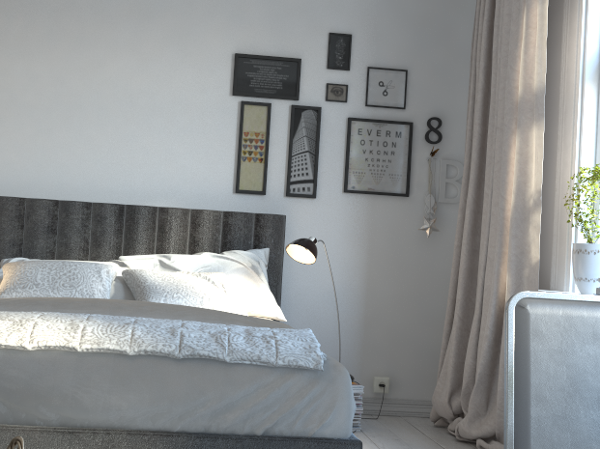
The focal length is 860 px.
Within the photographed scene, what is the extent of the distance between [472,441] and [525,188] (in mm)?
1230

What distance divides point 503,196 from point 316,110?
124cm

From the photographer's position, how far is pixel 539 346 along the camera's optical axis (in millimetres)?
1712

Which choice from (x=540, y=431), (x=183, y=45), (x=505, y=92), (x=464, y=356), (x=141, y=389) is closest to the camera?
(x=540, y=431)

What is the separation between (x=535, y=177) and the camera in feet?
12.4

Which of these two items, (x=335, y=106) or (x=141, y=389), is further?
(x=335, y=106)

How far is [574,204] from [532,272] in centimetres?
37

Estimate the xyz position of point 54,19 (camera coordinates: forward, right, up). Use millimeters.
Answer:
(4518, -1316, 1099)

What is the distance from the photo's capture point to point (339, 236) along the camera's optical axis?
15.5 feet

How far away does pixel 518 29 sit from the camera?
13.1 ft

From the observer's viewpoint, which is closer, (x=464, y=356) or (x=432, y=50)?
(x=464, y=356)

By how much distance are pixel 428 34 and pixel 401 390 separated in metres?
1.99

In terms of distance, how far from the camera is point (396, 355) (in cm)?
476

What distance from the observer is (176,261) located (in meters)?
4.31

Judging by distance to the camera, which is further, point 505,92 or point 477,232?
point 477,232

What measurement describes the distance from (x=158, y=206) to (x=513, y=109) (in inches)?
74.2

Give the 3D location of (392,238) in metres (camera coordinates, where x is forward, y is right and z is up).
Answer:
(4.77, 0.51, -0.08)

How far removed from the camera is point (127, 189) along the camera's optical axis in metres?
4.55

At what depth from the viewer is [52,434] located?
2.34m

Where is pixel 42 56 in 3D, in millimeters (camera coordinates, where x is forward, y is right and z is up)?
(4503, -1374, 900)

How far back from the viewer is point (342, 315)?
4.71 metres

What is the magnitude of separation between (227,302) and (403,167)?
145 cm

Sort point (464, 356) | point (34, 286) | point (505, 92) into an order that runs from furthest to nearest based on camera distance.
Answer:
point (464, 356) → point (505, 92) → point (34, 286)
